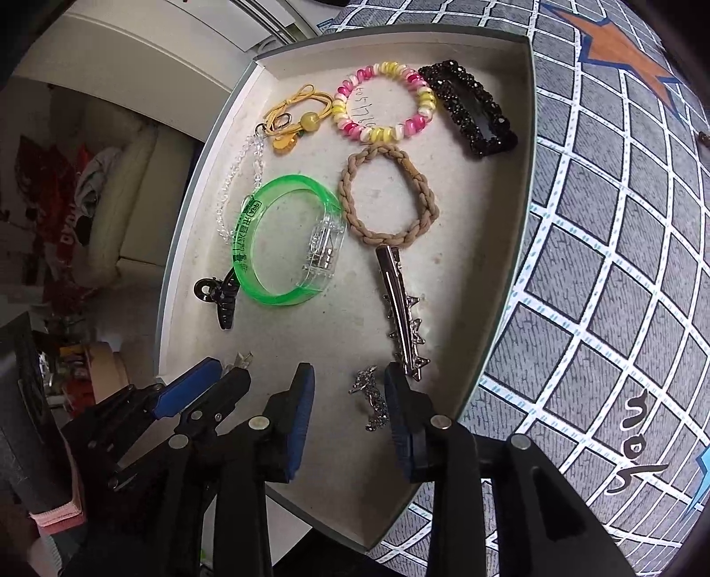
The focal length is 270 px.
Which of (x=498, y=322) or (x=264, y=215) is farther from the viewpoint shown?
(x=264, y=215)

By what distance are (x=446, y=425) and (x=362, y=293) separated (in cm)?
8.1

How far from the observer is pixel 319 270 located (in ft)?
0.464

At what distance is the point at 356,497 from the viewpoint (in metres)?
0.139

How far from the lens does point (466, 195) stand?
0.117m

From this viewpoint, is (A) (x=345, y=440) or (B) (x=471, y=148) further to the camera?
(A) (x=345, y=440)

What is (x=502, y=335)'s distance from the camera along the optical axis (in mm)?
113

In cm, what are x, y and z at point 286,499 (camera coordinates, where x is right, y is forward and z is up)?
(-3.6, 12.7, -11.6)

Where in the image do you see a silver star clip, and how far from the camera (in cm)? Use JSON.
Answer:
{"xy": [399, 311], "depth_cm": 12.4}

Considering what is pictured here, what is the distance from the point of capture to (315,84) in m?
0.160

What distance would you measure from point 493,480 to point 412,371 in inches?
2.59

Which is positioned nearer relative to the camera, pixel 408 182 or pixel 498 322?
pixel 498 322

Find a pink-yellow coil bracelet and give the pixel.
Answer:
(381, 101)

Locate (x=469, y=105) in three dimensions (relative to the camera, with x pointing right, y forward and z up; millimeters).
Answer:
(66, 108, 106)

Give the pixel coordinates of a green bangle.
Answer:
(283, 240)

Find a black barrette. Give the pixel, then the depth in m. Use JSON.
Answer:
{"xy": [471, 107], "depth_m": 0.107}

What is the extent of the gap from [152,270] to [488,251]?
44.22 inches

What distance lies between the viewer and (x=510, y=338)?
0.365 ft

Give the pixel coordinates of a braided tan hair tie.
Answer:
(386,195)

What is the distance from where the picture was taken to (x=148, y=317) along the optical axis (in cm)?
124.7

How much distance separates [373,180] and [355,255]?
43mm

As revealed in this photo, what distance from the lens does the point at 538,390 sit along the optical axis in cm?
10.3
